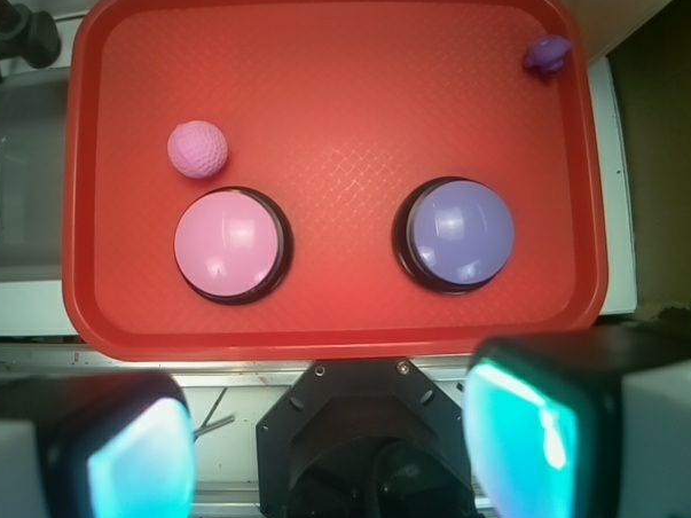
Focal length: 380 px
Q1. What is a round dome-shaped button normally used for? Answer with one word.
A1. Pressing

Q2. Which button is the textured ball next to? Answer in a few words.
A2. The pink button

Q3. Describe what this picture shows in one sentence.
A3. A red tray holds a pink button, a purple button, a small pink textured ball and a small purple object, with parts of a gripper visible at the bottom.

Q4. what is distance of the ball at <197, 149> to the camera
I need it in centimetres. Return JSON.
A4. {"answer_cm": 25.4}

